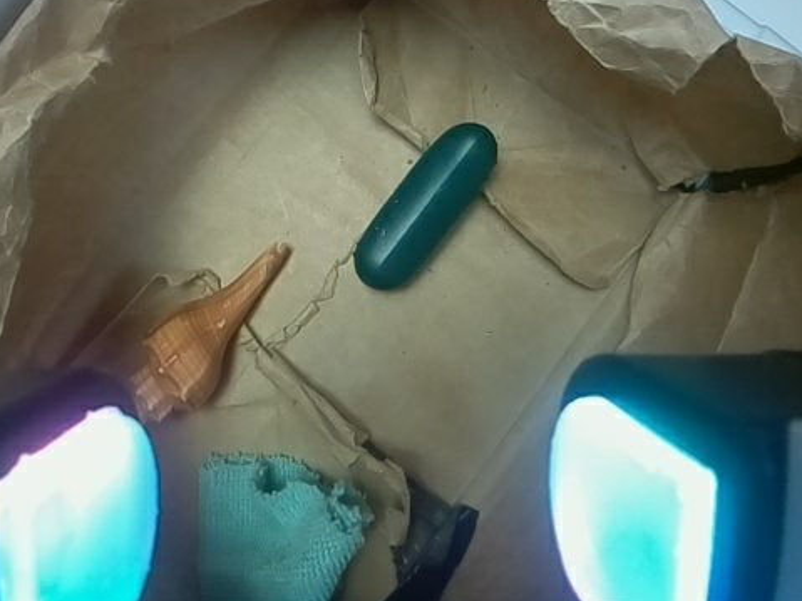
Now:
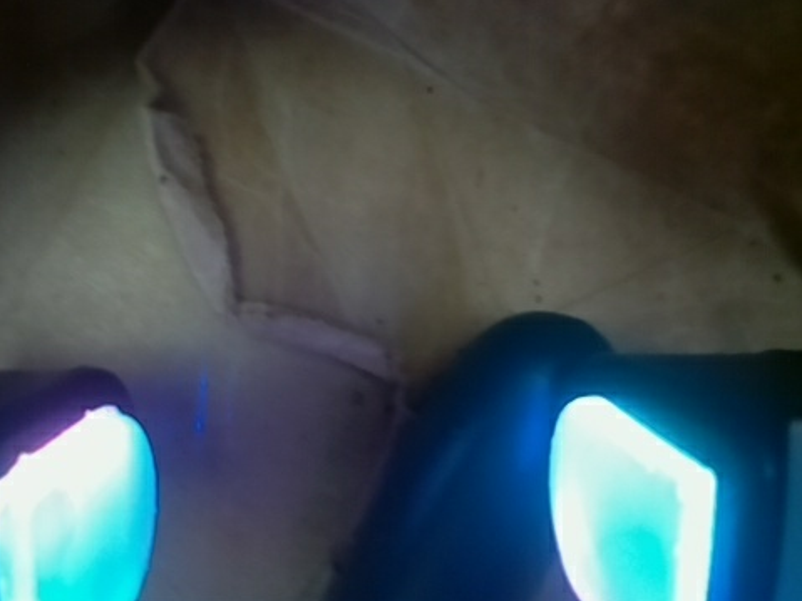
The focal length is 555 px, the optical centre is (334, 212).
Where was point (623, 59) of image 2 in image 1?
[562, 48]
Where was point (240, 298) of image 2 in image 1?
[375, 107]
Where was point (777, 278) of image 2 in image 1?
[623, 167]
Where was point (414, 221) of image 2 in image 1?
[450, 99]
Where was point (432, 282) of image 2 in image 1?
[451, 124]
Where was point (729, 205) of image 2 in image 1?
[604, 126]
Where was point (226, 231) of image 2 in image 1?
[376, 82]
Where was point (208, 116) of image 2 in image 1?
[378, 40]
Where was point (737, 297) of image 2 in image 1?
[597, 169]
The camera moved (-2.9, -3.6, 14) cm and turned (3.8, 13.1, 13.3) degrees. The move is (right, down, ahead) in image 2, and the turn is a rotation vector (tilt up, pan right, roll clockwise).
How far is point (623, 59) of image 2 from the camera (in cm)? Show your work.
Same point in image 1: (562, 48)
Lens distortion: small
With the camera's turn undone = (562, 48) rotated by (-3.8, -13.1, -13.3) degrees = (387, 65)
Parallax in x = 387 - 623 = -236 px
Pixels from centre = 387 - 334 = 53 px
Depth = (focal length * move right - pixels from centre * move ahead) / parallax = (555 * (-2.9) - 53 * 14) / (-236) = (-1609.5 - 742) / (-236) = -2351.5 / (-236) = 10.0 cm
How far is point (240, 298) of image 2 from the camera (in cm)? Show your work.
Same point in image 1: (375, 107)
Lens distortion: small
With the camera's turn undone = (375, 107) rotated by (-3.8, -13.1, -13.3) degrees = (227, 152)
Parallax in y = 152 - 298 = -146 px
Pixels from centre = 152 - 212 = -60 px
Depth = (focal length * move down - pixels from centre * move ahead) / parallax = (555 * (-3.6) - (-60) * 14) / (-146) = (-1998 - (-840)) / (-146) = -1158 / (-146) = 7.9 cm
